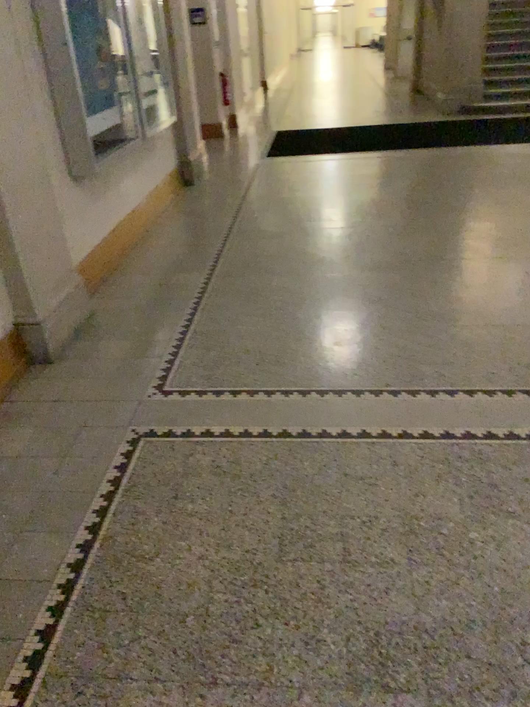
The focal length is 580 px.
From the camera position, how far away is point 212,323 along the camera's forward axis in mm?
3357

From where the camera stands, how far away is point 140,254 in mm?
4438

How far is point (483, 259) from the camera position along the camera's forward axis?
399 cm

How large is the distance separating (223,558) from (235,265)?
8.53 feet

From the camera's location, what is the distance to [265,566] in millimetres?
1818

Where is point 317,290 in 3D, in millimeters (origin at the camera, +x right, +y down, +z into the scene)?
(339, -352, 3686)

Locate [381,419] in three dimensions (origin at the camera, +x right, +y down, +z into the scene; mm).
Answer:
(491, 310, 2447)

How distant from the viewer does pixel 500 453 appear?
221cm

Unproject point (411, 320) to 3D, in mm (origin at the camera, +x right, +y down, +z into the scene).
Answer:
(821, -142, 3252)

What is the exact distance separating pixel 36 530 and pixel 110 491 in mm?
280

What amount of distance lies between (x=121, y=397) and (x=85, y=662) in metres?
1.31

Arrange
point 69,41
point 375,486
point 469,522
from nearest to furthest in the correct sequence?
point 469,522
point 375,486
point 69,41

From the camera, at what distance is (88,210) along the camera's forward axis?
414 cm

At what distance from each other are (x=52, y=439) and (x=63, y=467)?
21 cm

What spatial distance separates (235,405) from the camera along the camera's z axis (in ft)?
8.56

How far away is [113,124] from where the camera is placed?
4.37m

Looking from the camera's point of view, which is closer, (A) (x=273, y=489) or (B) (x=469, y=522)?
(B) (x=469, y=522)

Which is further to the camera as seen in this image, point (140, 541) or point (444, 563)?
point (140, 541)

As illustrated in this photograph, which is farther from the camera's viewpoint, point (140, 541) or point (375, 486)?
point (375, 486)

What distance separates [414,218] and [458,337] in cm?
200

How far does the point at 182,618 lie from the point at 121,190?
375 cm

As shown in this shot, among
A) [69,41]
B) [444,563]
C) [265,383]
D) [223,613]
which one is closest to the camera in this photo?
[223,613]

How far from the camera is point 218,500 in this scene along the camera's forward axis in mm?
2096
